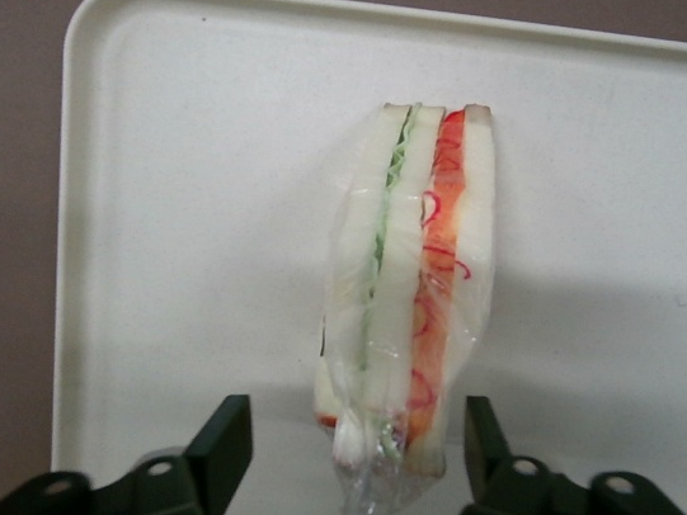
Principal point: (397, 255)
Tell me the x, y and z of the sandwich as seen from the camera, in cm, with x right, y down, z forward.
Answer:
(0.4, 1.0, 14.4)
